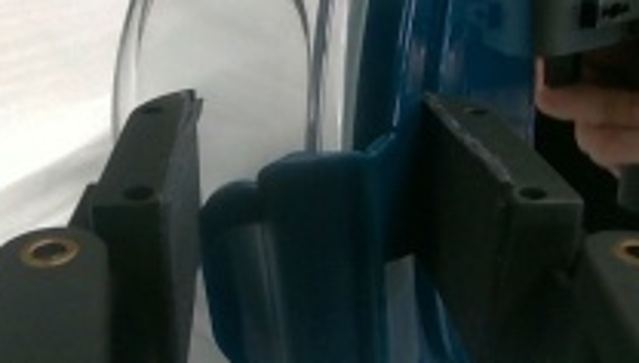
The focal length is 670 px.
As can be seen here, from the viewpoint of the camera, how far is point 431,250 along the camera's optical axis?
0.11 m

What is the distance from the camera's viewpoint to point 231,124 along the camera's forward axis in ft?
0.43

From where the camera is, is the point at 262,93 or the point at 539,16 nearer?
the point at 262,93

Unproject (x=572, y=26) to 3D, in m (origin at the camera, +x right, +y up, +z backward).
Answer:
(0.074, 0.046, -0.202)

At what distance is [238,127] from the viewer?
0.423 feet

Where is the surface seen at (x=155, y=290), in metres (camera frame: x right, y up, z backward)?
(-0.020, -0.013, -0.080)

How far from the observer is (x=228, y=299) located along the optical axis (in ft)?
0.41

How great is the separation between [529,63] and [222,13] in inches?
4.57

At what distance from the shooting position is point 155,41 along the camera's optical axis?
0.15 meters

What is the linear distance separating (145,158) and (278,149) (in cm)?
3.6

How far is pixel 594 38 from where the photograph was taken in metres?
0.21

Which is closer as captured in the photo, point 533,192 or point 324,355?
point 533,192

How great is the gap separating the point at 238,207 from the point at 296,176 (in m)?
0.02

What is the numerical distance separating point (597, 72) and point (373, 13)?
201 millimetres

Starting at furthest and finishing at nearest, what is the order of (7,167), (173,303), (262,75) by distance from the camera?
(7,167), (262,75), (173,303)

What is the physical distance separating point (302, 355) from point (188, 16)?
0.260 ft

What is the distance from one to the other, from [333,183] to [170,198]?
26 mm

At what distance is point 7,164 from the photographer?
0.37 m

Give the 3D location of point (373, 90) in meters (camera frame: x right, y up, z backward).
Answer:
(0.008, 0.014, -0.106)

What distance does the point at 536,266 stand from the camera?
0.277 ft

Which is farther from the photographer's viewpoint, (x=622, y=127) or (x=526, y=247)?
(x=622, y=127)

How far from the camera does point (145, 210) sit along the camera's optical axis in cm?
7.7

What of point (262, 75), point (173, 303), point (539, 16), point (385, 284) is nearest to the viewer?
point (173, 303)
